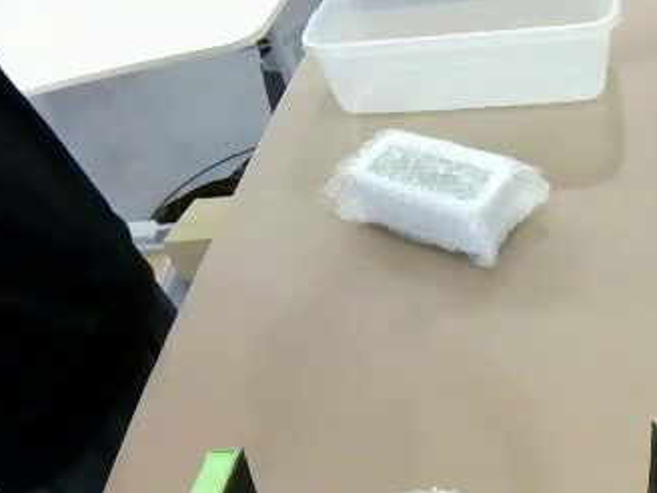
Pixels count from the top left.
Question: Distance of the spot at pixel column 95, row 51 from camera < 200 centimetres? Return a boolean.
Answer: true

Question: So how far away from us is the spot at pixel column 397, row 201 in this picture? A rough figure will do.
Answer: 61 centimetres

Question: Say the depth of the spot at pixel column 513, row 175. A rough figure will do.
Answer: 59 centimetres

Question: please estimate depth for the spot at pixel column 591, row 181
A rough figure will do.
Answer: 63 centimetres

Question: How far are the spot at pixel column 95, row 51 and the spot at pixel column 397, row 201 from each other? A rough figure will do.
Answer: 79 centimetres

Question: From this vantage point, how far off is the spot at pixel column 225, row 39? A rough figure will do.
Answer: 105 centimetres

